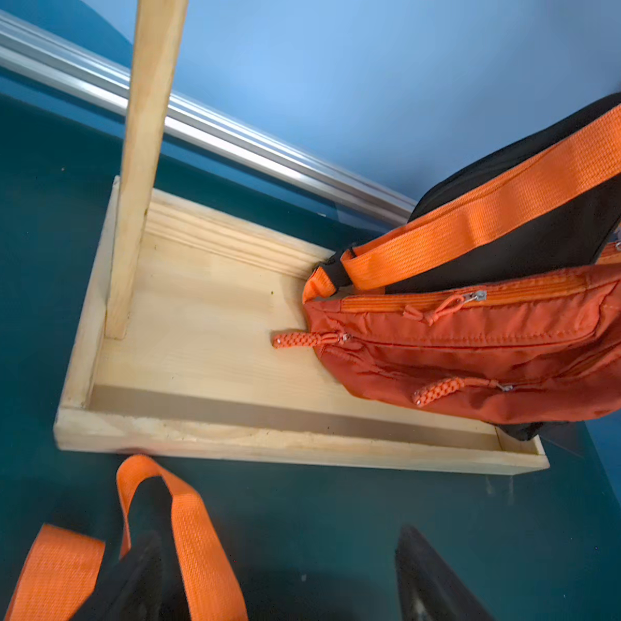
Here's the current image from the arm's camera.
| the orange bag at <550, 345> lateral offset from the jaws (centimeters; use signs: + is right) | +21.2 |
| the orange bag at <550, 345> forward distance from tips along the tool axis (centimeters) | 17.6 |
